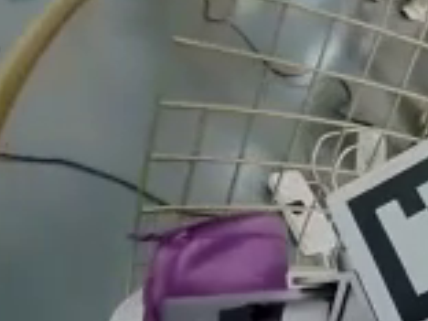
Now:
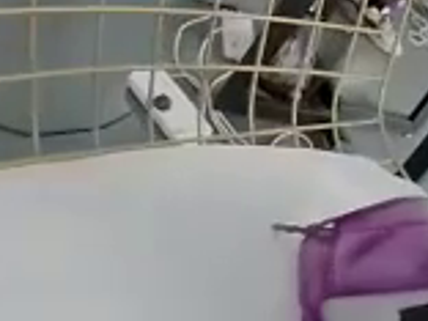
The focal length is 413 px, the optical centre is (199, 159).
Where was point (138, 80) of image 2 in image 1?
[275, 180]
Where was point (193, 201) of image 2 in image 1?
hidden
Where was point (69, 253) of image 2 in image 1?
out of view
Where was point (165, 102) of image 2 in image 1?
[300, 207]
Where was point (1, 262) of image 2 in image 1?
out of view
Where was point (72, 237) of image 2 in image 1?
out of view
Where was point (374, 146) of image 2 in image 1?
out of view
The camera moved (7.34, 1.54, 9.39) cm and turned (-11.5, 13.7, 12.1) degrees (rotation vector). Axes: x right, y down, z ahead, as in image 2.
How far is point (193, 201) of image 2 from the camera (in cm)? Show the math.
Same point in image 1: hidden, so can't triangulate
Estimated depth: about 26.0 cm
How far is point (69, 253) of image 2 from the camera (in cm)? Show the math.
Same point in image 1: out of view, so can't triangulate
Estimated depth: about 21.1 cm
